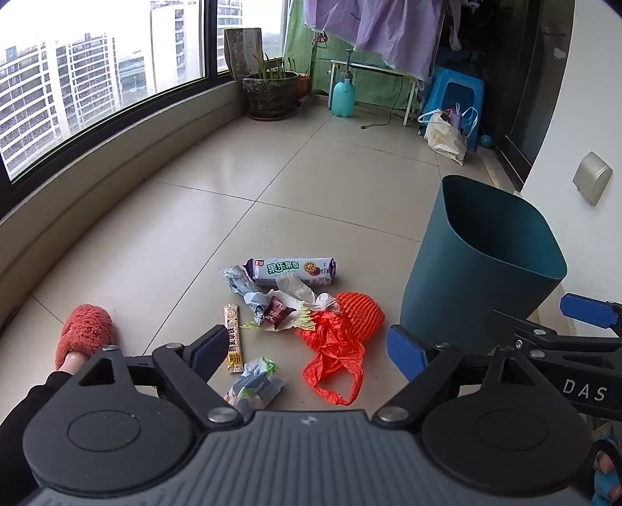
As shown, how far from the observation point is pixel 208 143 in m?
1.17

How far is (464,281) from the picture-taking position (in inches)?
13.59

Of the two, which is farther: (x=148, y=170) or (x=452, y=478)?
(x=148, y=170)

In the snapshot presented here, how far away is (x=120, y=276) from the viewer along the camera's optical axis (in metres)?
0.64

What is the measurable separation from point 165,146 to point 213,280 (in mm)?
687

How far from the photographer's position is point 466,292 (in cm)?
35.2

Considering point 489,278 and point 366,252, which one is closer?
point 489,278

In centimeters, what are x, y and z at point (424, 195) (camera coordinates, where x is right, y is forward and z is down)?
(41.5, 97.4, -22.6)

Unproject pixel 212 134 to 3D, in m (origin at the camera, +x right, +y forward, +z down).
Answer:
(-0.455, 1.245, -0.590)

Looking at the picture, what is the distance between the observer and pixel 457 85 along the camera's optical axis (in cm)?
120.5

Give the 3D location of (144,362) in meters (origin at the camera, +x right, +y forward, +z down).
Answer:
(-0.057, 0.085, 0.036)

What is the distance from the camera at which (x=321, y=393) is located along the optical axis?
0.45 metres

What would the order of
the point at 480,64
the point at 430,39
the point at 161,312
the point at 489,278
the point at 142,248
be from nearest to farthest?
the point at 489,278
the point at 161,312
the point at 142,248
the point at 430,39
the point at 480,64

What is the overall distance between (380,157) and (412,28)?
2.462 ft

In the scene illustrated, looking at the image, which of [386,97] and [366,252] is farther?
[386,97]

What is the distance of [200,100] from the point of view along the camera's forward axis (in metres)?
1.09

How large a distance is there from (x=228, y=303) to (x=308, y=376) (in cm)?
24.8

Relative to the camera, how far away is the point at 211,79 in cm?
116.1

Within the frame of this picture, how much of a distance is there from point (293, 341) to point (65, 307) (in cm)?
59.5

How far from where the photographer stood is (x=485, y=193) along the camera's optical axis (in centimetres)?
44.9

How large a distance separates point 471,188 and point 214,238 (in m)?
0.63

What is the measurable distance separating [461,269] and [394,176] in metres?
0.79

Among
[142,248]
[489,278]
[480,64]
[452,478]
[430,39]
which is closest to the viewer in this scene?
[452,478]
